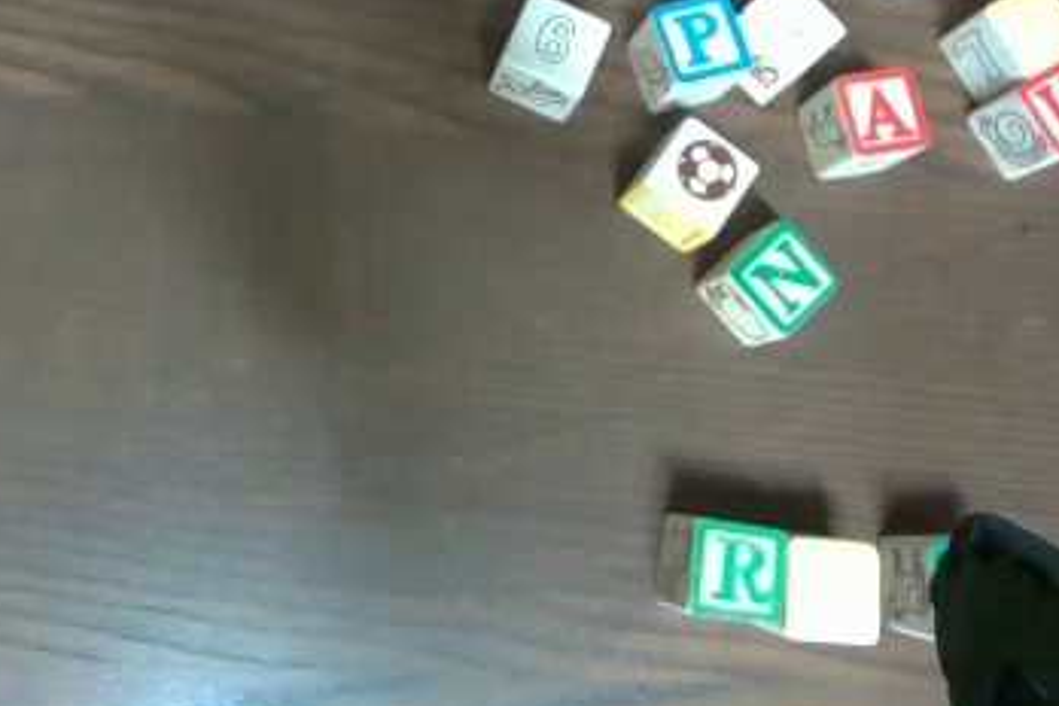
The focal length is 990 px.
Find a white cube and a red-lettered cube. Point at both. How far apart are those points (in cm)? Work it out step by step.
White cube: at (555, 44), depth ≈ 33.1 cm
Red-lettered cube: at (868, 129), depth ≈ 33.8 cm
Gap across the image ≈ 11.2 cm
Depth gap = 33.8 - 33.1 = 0.7 cm
Total distance = sqrt(gap across the image^2 + depth gap^2) = sqrt(11.2^2 + 0.7^2) = 11.2 cm
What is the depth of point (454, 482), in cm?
32.4
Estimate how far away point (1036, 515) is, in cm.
34.6
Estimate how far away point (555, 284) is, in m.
0.344
